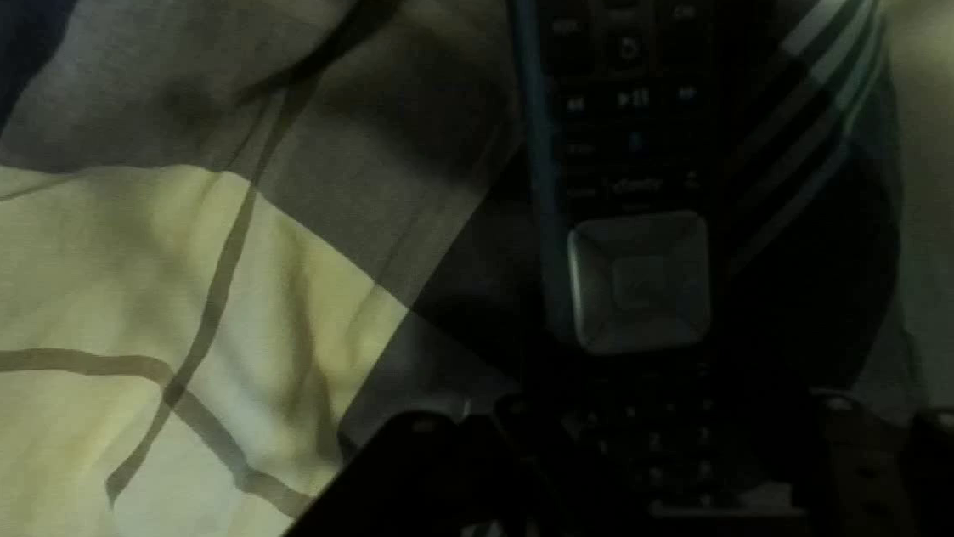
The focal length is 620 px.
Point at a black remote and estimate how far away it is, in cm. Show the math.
Pixel: (615, 38)
Opposite edges: (531, 169), (715, 167)
Span in pixels = sqrt((715 - 531)^2 + (169 - 167)^2) = 184 px
Real span: about 4.1 cm
Distance = focal length * real span / span in pixels = 620 * 4.1 / 184 = 13.8 cm
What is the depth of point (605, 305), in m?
0.146
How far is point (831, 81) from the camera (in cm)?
16.6
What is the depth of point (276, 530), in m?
0.202
